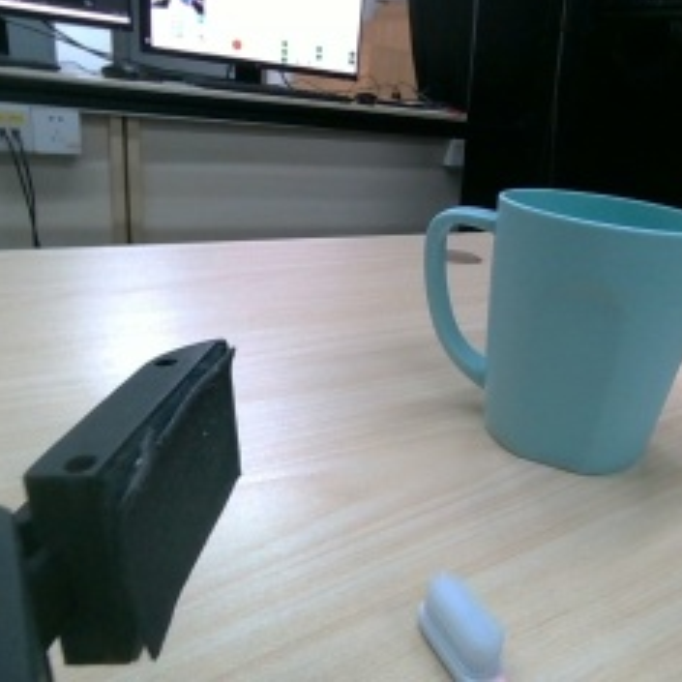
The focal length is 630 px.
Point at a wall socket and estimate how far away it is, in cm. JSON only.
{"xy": [44, 126], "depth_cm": 123.9}
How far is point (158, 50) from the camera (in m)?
1.622
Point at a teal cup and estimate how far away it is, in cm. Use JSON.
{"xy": [605, 259], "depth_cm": 21.4}
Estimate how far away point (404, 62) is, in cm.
214.3
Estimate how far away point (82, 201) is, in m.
1.351
